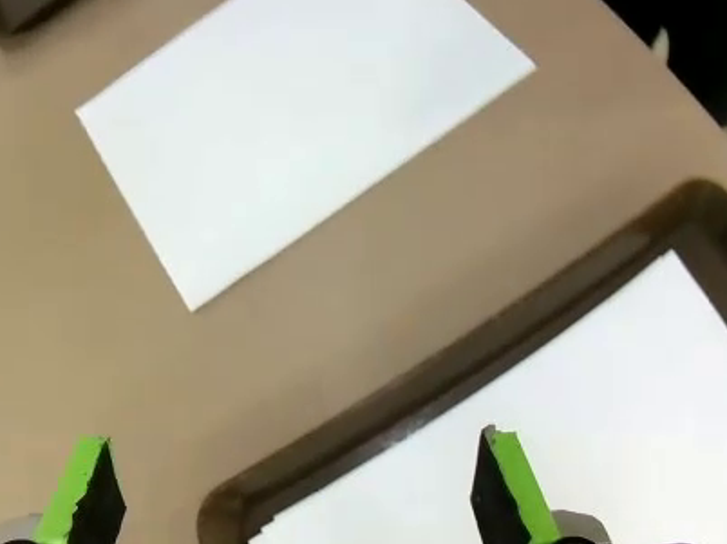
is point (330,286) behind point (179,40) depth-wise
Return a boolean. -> false
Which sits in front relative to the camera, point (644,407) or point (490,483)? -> point (490,483)
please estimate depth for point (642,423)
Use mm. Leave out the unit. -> 359
